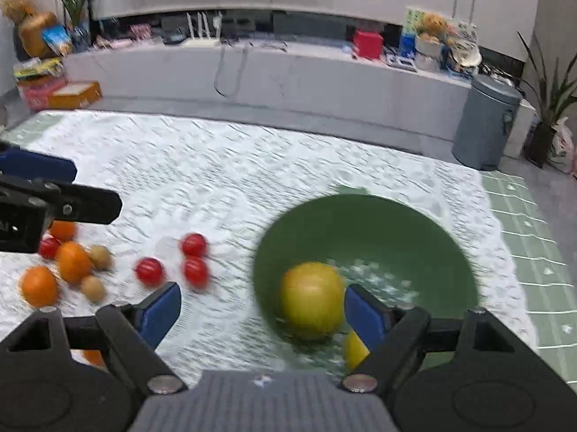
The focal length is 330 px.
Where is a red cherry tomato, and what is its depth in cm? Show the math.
Position in the image: (149, 268)
Opposite edges: (149, 257), (149, 286)
Span in pixels = 286 − 257 = 29 px
Real span ≈ 3.0 cm
Depth = focal length × real span / span in pixels = 330 × 3.0 / 29 = 34.1 cm
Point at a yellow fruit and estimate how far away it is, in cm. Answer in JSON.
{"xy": [311, 288], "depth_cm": 26.6}
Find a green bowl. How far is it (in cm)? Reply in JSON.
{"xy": [385, 246], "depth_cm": 33.3}
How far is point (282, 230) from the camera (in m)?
0.302
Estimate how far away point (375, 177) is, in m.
0.494
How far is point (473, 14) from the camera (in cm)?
123.9
